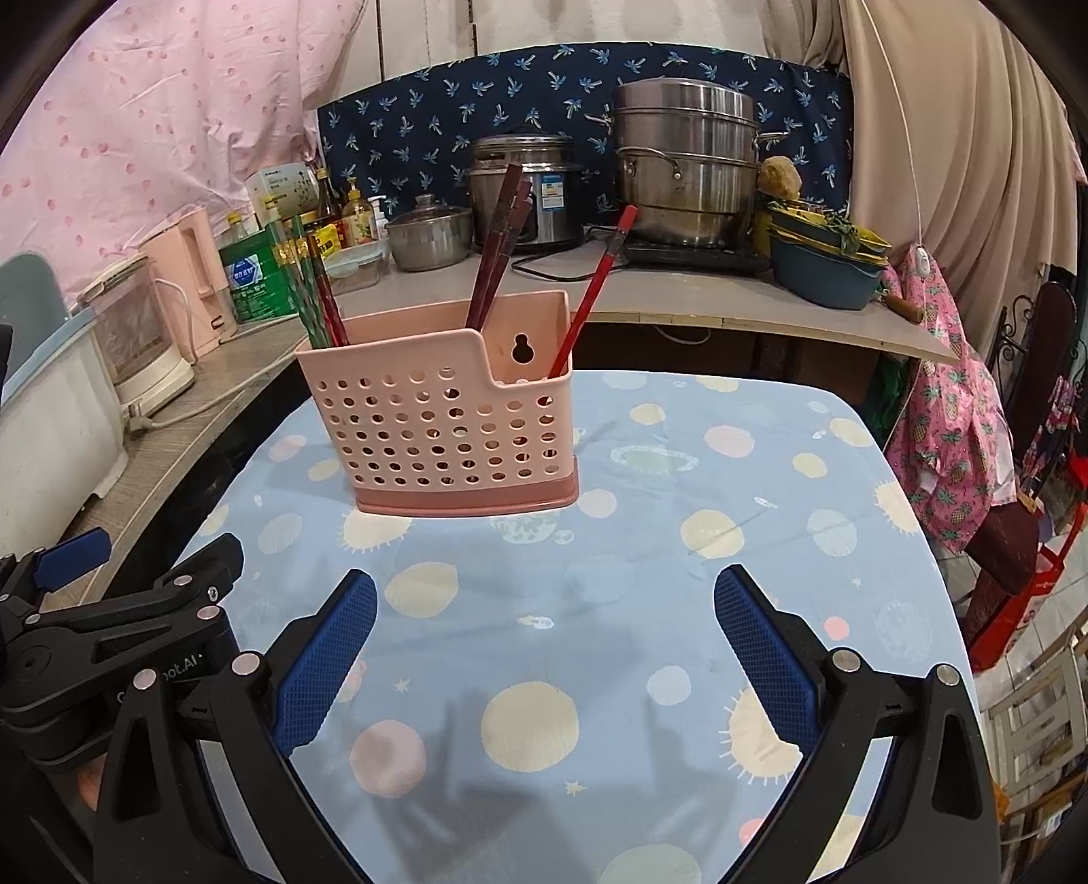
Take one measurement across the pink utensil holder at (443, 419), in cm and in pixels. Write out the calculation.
Real size ≈ 15.9 cm
Opposite edges: (429, 305), (451, 516)
Apparent size = √((451 − 429)² + (516 − 305)²) = 212 px
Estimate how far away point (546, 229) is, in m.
0.75
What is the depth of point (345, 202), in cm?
85.1
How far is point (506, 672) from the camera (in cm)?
21.8
